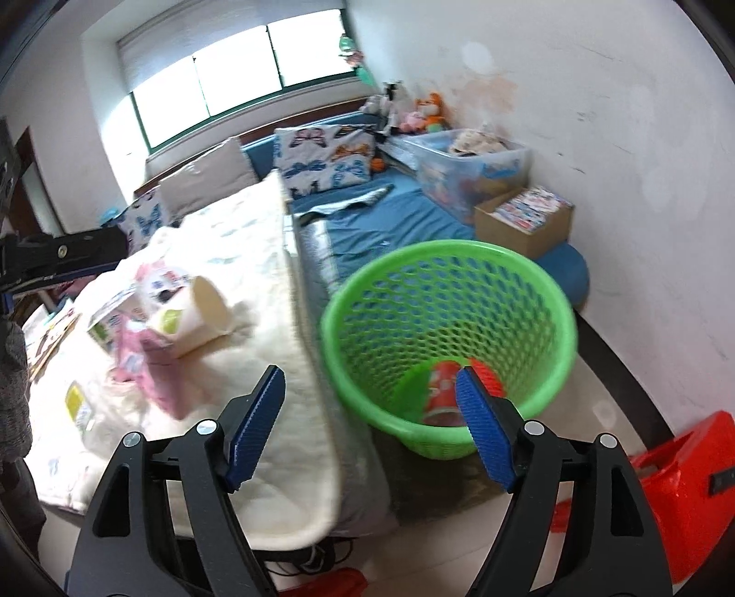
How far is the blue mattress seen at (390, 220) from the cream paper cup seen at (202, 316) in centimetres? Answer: About 87.5 centimeters.
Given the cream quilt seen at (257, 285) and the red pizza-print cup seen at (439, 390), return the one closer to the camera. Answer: Going with the cream quilt.
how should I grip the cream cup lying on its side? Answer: Close gently around its sides with light force, since it looks thin-walled and could crush.
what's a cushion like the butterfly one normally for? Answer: It's for resting your back or head on when sitting or lying down.
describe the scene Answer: It's a bright room with a window along the back and a blue padded seat against the wall, holding cushions, toys and storage boxes. A table with a cream cover is cluttered with packaging on the left. A green perforated basket with a couple of red items inside sits near the gripper.
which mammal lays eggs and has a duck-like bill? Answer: the platypus
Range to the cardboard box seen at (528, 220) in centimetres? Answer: 71.2 centimeters, roughly.
